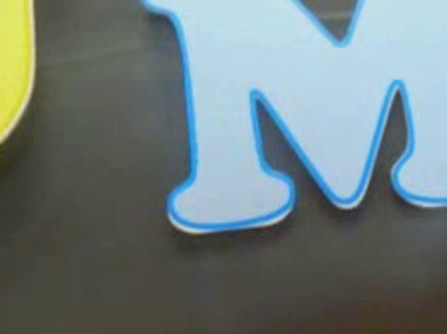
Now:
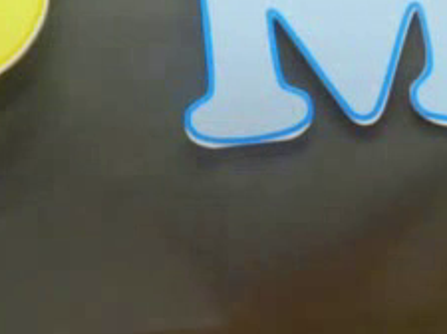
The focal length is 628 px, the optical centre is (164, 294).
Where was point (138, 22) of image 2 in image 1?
[123, 101]
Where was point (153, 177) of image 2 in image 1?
[138, 260]
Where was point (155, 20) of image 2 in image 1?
[140, 99]
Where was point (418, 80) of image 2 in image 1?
[399, 161]
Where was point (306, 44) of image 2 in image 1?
[289, 126]
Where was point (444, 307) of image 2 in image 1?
out of view
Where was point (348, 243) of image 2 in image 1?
[328, 324]
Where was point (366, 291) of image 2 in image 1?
out of view
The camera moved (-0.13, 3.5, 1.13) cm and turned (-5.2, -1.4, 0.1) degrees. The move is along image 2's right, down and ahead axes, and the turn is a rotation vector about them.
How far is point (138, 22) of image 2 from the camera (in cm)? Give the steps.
Match in image 1: (123, 101)
Lens distortion: too large to triangulate
Depth by eye ~ 59.0 cm
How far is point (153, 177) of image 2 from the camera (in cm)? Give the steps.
Match in image 1: (138, 260)
Lens distortion: too large to triangulate
Depth by eye ~ 60.7 cm
